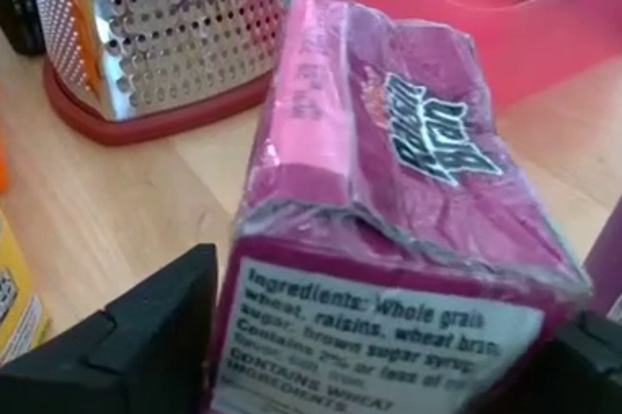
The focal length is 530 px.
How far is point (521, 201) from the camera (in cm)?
7.4
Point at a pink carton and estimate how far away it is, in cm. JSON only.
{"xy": [399, 230], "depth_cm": 6.5}
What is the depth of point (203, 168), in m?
0.261
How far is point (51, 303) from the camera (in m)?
0.205
